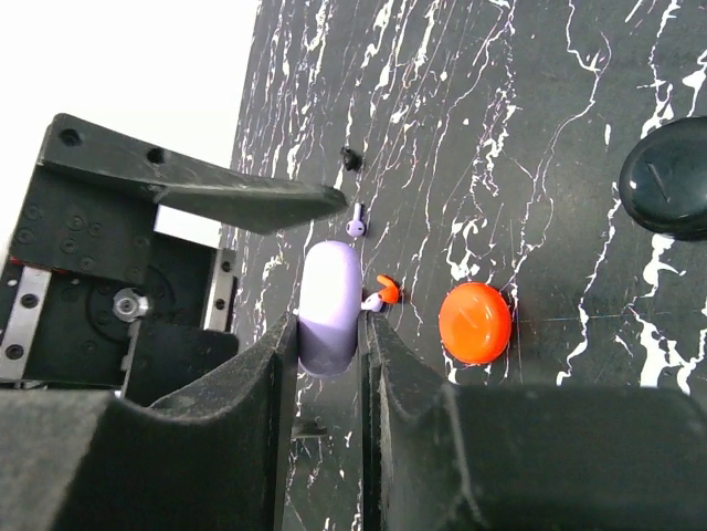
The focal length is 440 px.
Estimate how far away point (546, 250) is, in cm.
24.4
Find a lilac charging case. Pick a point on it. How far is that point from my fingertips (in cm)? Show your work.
Where the fingertips would meet: at (330, 318), depth ~ 14.9 cm
Lilac charging case: at (329, 292), depth ~ 13.7 cm
Ahead = object depth - fingertip depth = 13.7 - 14.9 = -1.2 cm
Right of the fingertips ~ 0.0 cm
Down from the fingertips ~ -1.0 cm
Distance = sqrt(ahead**2 + right**2 + down**2) = sqrt((-1.2)**2 + 0.0**2 + (-1.0)**2) = 1.6 cm
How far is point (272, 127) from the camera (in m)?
0.604
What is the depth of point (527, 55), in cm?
26.4
